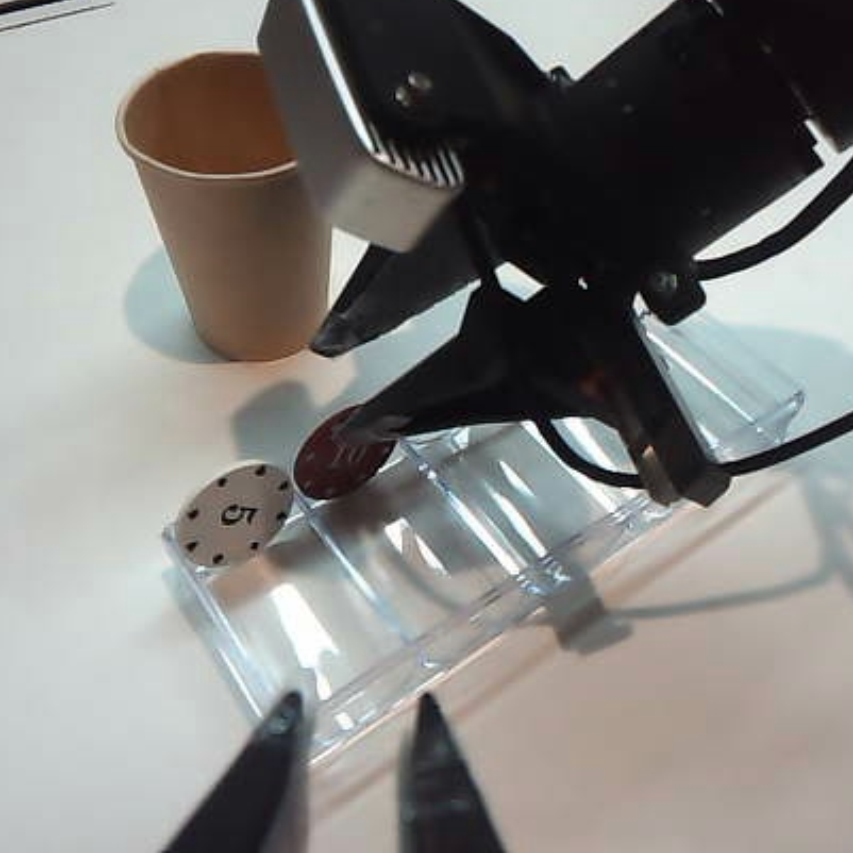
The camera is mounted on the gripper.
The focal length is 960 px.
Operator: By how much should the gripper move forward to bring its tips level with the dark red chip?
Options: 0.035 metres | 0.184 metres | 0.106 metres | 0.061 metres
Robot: 0.184 metres
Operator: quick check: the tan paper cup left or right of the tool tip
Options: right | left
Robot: left
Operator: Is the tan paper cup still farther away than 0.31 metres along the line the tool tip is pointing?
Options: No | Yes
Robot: No
